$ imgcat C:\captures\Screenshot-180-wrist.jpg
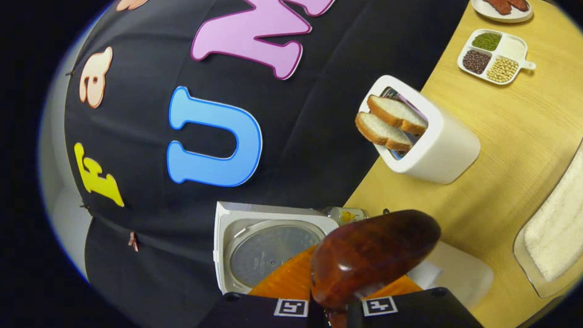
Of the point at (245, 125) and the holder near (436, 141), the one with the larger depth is the point at (245, 125).
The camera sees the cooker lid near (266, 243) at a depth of 12.3 inches.
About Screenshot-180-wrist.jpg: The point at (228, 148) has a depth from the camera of 21.6 inches.
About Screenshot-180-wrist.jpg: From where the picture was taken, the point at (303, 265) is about 4.3 inches away.
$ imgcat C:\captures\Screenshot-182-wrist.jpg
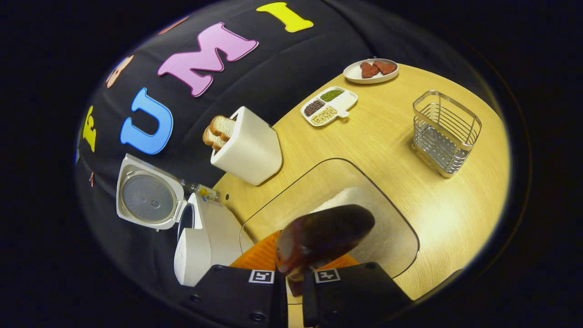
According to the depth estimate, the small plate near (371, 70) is 12.4 inches from the camera.
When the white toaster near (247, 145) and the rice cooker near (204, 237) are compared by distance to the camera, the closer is the rice cooker.
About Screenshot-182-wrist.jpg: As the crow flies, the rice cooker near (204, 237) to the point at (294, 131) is 15.1 inches.
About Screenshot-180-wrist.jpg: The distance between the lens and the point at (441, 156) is 8.9 inches.
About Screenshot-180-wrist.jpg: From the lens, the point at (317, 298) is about 2.9 inches away.
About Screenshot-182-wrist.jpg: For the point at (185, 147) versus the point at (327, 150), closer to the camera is the point at (327, 150).
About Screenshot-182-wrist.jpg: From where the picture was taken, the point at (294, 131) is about 16.9 inches away.
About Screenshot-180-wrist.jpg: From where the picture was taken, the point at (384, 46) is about 15.8 inches away.
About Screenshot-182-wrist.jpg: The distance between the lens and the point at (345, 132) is 12.0 inches.
